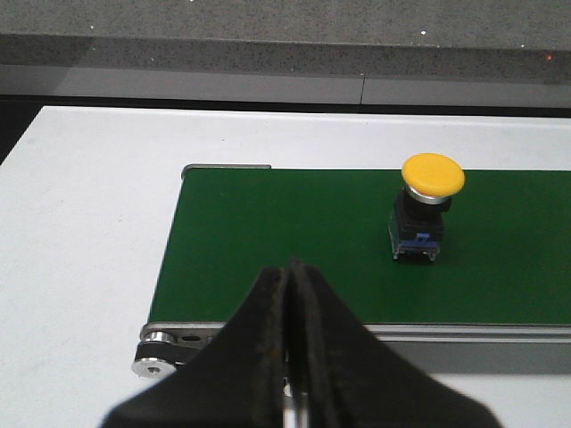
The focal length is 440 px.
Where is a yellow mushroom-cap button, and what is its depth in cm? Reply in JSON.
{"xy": [433, 174], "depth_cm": 27.5}
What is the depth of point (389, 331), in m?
0.285
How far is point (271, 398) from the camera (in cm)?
6.6
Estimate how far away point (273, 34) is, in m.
0.517
